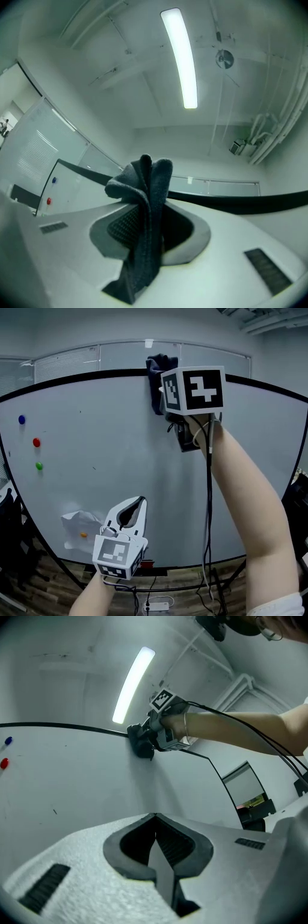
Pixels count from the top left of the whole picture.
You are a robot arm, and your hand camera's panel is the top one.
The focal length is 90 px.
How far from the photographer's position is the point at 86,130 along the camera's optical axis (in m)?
1.596

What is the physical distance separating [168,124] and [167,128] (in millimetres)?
312

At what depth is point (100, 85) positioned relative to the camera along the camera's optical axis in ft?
5.502

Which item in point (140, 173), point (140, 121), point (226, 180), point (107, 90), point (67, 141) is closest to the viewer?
point (140, 173)

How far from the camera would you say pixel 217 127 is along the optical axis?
2.195 meters

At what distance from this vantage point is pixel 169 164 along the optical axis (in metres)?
0.103

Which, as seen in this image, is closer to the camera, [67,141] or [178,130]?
[67,141]

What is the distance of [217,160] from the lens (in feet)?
6.158

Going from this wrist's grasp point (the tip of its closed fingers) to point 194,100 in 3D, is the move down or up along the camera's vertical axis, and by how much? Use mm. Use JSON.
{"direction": "up", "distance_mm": 727}

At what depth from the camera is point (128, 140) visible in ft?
9.270

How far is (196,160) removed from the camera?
2057 mm

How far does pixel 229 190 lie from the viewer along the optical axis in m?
1.502

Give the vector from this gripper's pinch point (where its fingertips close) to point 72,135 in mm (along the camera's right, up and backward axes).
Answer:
(-1537, 404, -1252)

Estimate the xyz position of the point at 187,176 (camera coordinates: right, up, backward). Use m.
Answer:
(0.755, -0.509, -1.962)

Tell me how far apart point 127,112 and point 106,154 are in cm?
135.3

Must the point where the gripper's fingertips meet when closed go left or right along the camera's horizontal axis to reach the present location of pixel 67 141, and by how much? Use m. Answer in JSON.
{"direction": "left", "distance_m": 1.582}

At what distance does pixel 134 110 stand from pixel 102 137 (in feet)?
3.747

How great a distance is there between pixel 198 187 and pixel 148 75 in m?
2.530

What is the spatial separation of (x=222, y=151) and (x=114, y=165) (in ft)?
9.314

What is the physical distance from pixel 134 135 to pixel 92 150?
160.5 cm

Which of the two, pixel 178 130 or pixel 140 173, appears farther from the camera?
pixel 178 130

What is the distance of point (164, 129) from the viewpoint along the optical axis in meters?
2.769

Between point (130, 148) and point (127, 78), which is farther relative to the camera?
point (130, 148)

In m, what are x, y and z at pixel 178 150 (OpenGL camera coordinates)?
(0.640, 0.102, -2.344)

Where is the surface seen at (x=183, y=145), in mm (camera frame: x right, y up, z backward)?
(789, 215, -2344)

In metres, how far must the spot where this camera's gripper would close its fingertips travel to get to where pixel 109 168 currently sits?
2.481

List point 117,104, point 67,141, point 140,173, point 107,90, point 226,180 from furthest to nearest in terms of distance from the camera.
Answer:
1. point 117,104
2. point 107,90
3. point 226,180
4. point 67,141
5. point 140,173
